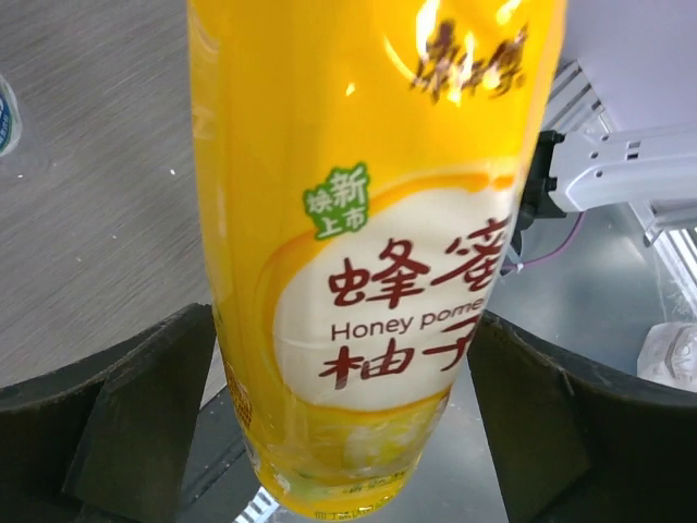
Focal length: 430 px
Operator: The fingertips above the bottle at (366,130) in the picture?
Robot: no
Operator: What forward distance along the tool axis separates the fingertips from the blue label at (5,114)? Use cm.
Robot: 16.4 centimeters
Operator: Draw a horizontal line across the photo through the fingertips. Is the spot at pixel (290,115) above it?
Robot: yes
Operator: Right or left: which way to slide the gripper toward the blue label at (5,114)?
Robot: left
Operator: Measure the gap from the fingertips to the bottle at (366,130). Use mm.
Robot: 106 millimeters
